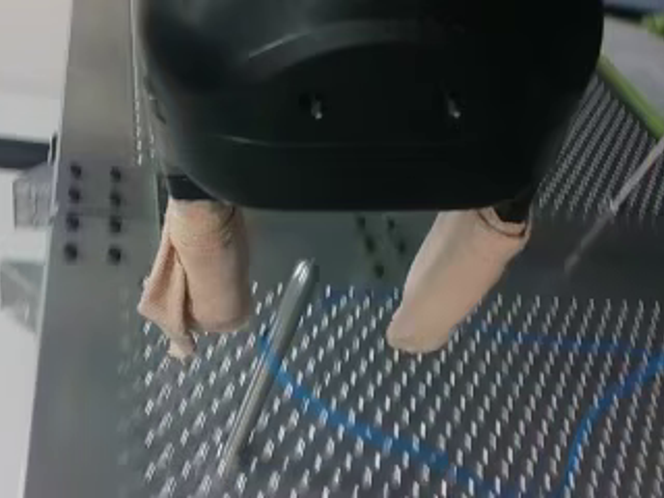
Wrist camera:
Q1. Estimate the camera's range to the surface at (x=283, y=467).
A1. 374mm

Q2. If I'm looking through this camera, how far away is the surface at (x=459, y=453)?
A2. 423mm

Q3. Which is closer to the camera if you compare the surface at (x=633, y=202) and the surface at (x=121, y=301)?
A3. the surface at (x=121, y=301)

